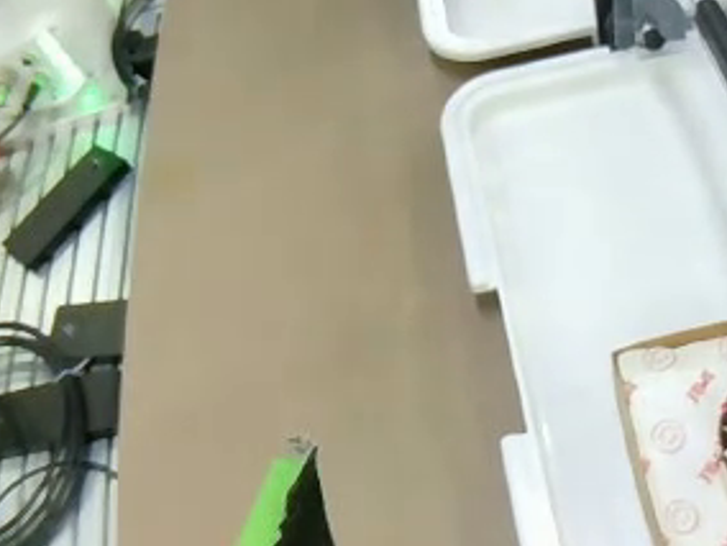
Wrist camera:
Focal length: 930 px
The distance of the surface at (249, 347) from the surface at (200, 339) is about 0.038 meters.
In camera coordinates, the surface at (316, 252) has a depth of 0.624 meters.
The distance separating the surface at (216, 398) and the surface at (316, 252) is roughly 0.119 meters.
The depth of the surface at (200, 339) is 0.608 meters.
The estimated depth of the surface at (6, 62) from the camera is 1.004 meters.
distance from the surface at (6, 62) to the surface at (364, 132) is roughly 0.544 meters
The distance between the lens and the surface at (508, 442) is 0.473 meters.
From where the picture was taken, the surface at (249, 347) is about 0.593 meters away.
